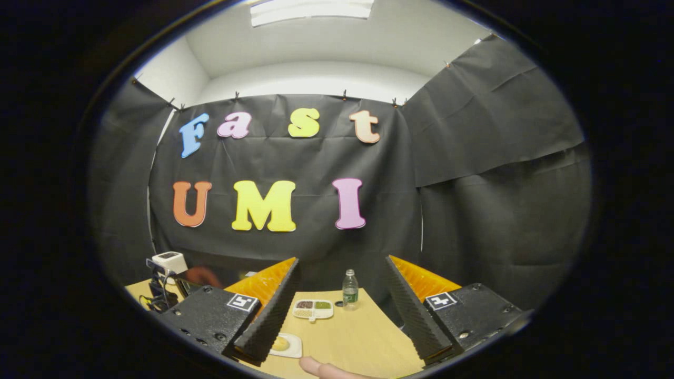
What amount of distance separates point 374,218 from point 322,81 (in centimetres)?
131.9

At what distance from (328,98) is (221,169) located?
3.044 feet

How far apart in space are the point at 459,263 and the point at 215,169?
4.694 feet

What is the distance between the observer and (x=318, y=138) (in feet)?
3.250

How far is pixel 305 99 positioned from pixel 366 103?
18.26 inches

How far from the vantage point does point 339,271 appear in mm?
833

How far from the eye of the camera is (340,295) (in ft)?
2.288

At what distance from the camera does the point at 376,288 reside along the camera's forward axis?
0.838m

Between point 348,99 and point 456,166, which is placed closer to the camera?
point 456,166

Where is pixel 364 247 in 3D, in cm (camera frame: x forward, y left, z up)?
(88.6, -14.4, -34.6)

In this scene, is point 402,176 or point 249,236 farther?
point 402,176

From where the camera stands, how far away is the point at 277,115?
97.1cm

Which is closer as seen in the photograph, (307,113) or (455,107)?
(455,107)

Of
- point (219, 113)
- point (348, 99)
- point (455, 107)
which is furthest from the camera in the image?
point (348, 99)

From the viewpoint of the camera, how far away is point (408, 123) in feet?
3.487

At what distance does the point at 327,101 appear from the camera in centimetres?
107.2

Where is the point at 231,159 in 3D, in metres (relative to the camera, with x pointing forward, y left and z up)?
(0.851, 0.641, 0.228)

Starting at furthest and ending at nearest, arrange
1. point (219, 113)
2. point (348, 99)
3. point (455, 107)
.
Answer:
point (348, 99) > point (219, 113) > point (455, 107)

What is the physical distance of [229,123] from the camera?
86.9 cm

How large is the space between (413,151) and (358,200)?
0.538m

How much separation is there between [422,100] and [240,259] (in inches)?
61.94

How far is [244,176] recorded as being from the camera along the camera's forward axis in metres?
0.858

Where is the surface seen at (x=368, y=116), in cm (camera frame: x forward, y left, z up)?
(108.3, -21.9, 61.7)
